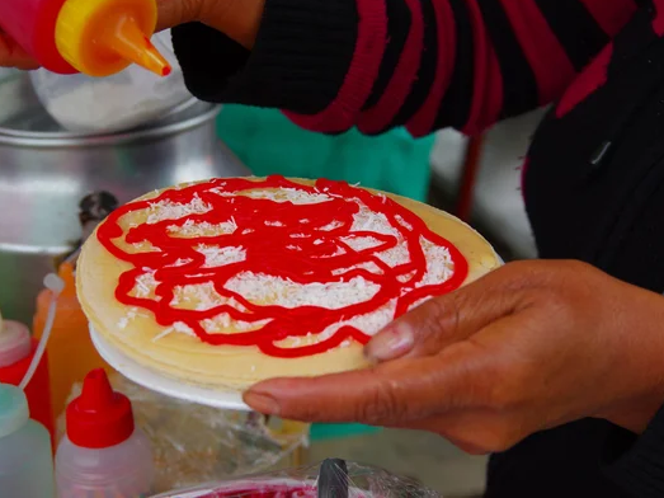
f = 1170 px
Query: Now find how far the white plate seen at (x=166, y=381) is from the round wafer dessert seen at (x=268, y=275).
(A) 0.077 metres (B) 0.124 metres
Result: A
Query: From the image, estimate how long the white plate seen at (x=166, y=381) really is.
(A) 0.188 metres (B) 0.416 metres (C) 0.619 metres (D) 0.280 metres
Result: A
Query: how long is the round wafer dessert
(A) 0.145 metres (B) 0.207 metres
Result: B
